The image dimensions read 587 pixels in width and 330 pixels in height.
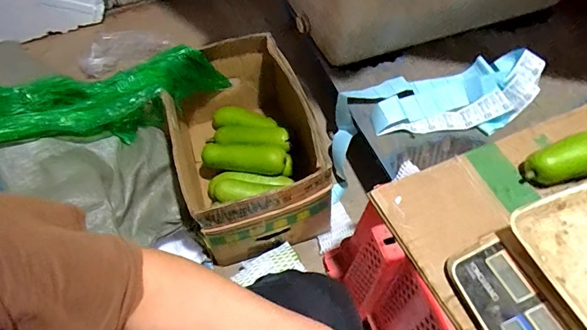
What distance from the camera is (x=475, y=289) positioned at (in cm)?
52.8

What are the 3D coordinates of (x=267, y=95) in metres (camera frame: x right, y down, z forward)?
(-0.073, -0.186, 1.060)

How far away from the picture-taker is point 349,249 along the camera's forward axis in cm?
82.2

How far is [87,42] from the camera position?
1173 mm

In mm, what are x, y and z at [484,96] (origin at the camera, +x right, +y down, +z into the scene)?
(415, -151, 908)

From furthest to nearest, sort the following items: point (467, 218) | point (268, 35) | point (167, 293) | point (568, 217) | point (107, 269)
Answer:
point (268, 35) → point (467, 218) → point (568, 217) → point (167, 293) → point (107, 269)

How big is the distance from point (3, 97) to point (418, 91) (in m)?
0.90

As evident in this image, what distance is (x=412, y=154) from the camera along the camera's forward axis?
887 mm

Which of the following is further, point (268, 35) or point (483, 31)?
point (483, 31)

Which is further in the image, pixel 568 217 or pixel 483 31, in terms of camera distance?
pixel 483 31

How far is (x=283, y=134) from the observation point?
3.015 ft

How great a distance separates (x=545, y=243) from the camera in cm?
50.6

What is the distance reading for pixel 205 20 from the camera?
142.5cm

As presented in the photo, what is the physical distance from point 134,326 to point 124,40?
102.6 centimetres

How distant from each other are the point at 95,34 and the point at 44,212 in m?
1.04

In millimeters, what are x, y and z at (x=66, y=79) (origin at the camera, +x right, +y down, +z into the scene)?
(-492, -185, 812)

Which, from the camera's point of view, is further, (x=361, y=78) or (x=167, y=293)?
(x=361, y=78)

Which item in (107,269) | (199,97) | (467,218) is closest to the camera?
(107,269)

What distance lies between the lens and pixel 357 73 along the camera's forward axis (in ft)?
3.27

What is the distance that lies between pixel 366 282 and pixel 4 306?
54.5 cm

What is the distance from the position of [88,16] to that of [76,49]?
0.16 metres

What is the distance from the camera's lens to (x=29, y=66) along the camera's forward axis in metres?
1.08

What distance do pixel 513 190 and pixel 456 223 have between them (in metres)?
0.11
